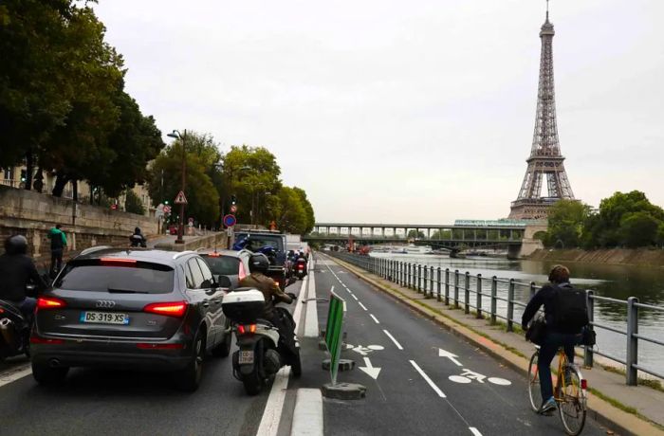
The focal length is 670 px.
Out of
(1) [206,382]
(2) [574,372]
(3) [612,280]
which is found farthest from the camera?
(3) [612,280]

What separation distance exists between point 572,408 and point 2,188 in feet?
94.2

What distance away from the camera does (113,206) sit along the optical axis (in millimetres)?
79688

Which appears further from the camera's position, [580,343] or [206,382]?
[206,382]

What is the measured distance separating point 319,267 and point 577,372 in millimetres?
52558

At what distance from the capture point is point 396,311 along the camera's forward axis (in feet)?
66.2

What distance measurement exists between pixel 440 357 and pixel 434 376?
186cm

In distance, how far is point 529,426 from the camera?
6.85m

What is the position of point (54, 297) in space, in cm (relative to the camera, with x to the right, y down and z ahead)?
(-304, 87, 736)

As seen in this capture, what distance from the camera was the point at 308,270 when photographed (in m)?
49.9

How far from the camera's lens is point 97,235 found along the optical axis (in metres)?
45.3

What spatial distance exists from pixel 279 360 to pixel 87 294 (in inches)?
89.5

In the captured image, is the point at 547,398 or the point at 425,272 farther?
the point at 425,272

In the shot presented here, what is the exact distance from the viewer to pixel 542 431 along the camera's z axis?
21.9 ft

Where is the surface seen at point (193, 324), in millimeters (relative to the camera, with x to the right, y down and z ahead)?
(-1551, 1200, 7562)

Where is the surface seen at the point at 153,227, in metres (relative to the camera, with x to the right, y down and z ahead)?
(-18.59, 1.04, 69.94)

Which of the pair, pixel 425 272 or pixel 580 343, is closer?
pixel 580 343

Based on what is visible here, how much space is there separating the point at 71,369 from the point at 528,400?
5.84 meters

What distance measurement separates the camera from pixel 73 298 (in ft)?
23.9

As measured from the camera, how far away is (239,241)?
25109 mm

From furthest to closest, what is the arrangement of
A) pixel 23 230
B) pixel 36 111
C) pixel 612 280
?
pixel 612 280, pixel 23 230, pixel 36 111

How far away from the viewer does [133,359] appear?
279 inches

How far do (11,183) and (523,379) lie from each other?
6120 centimetres
